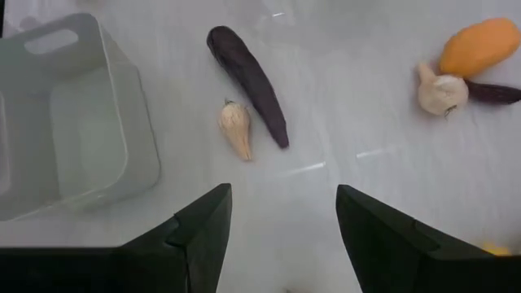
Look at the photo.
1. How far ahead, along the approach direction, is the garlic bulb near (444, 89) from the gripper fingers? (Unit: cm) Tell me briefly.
Around 16.8 centimetres forward.
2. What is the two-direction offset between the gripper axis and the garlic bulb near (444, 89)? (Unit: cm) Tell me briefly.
Roughly 17.0 centimetres right and 1.9 centimetres up.
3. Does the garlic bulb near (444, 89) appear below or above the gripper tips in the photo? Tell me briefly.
The garlic bulb near (444, 89) appears above the gripper tips in the photo.
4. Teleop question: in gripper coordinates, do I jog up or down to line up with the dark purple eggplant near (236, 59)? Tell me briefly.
Go up.
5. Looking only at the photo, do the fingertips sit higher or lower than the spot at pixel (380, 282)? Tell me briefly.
In the photo, the fingertips appear higher than the spot at pixel (380, 282).
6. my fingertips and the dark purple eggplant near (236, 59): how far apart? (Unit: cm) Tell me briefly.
About 22.4 centimetres straight-line.
